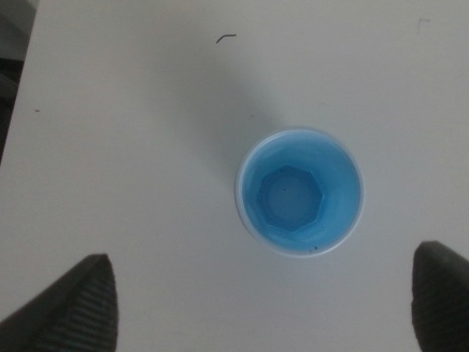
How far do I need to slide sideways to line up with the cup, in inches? It's 1.2 in to the right.
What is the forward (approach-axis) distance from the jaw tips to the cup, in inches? That'd be 8.5 in.
